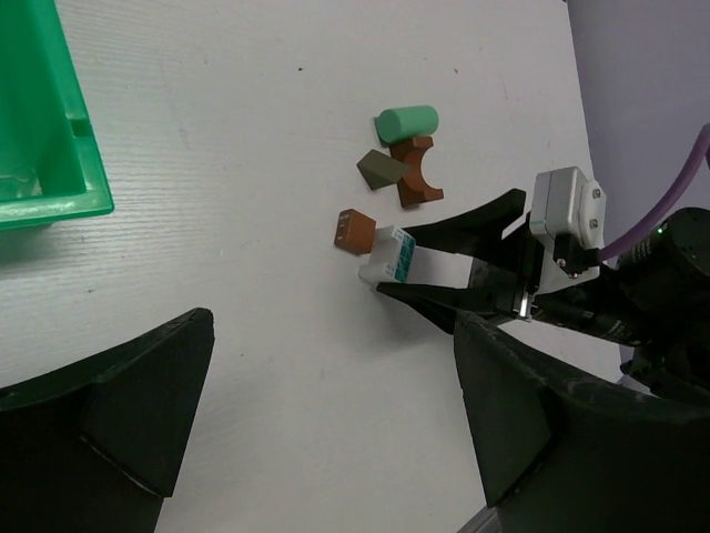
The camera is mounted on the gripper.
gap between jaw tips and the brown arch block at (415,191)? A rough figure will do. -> 276 millimetres
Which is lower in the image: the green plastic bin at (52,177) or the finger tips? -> The finger tips
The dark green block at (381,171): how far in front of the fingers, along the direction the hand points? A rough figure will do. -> 224 millimetres
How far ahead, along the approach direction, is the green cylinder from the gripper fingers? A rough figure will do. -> 261 millimetres
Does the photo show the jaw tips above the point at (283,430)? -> Yes
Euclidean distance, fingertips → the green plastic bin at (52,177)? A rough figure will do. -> 157 millimetres
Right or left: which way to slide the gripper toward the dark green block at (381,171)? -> Right
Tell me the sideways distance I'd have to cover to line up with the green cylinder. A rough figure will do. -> 48 millimetres right
